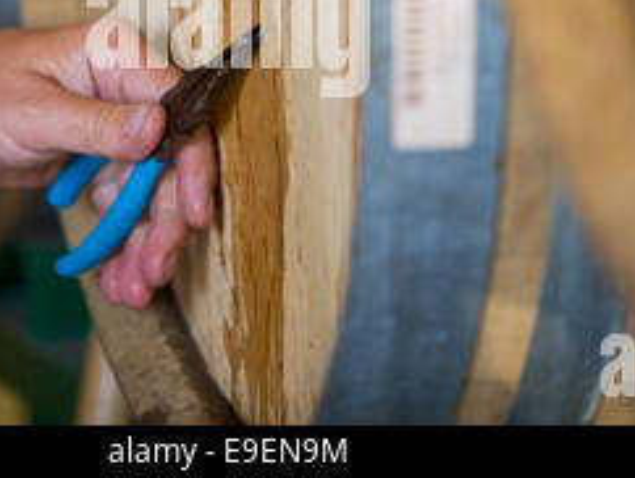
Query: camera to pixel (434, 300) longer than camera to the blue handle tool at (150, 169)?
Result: no
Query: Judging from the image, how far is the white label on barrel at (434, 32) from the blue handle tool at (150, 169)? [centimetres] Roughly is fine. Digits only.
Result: 33
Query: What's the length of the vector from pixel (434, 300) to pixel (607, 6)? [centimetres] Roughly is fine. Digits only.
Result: 16
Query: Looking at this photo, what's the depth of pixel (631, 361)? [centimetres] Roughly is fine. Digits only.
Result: 94
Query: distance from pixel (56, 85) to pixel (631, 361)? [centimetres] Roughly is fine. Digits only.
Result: 41
